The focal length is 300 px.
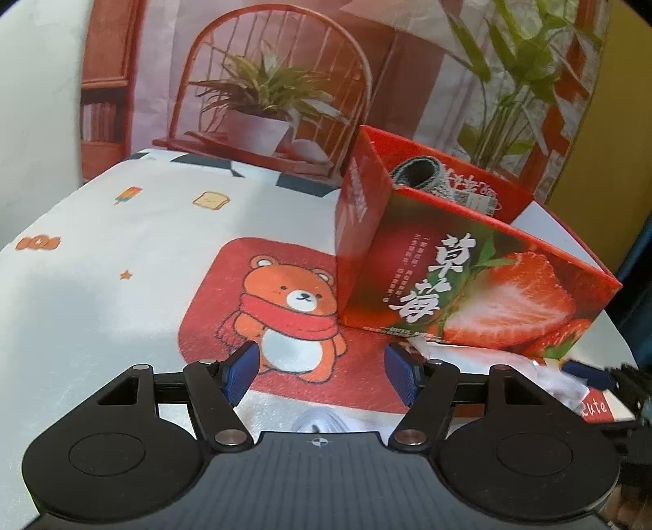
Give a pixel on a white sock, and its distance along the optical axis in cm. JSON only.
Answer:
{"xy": [316, 422], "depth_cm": 17.9}

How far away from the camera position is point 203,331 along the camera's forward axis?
21.2 cm

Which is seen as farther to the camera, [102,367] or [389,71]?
[389,71]

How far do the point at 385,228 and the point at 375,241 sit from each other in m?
0.012

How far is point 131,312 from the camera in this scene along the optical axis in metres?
0.202

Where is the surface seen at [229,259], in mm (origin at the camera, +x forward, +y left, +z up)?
(283, 88, 14)

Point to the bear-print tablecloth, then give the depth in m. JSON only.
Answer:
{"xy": [122, 228], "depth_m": 0.273}

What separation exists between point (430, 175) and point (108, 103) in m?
0.759

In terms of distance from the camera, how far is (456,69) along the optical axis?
465mm

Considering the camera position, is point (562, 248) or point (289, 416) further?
point (562, 248)

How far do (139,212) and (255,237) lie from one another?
0.145 meters

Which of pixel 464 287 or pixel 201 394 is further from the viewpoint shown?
pixel 464 287

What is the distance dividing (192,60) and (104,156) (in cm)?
35.0

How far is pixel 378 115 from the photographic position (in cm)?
54.9

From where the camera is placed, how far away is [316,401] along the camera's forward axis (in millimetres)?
192

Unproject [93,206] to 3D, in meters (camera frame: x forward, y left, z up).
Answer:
(0.290, 0.278, 0.084)

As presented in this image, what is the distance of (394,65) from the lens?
0.480 m

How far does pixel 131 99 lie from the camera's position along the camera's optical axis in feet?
1.714

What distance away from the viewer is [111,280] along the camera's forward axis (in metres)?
0.218
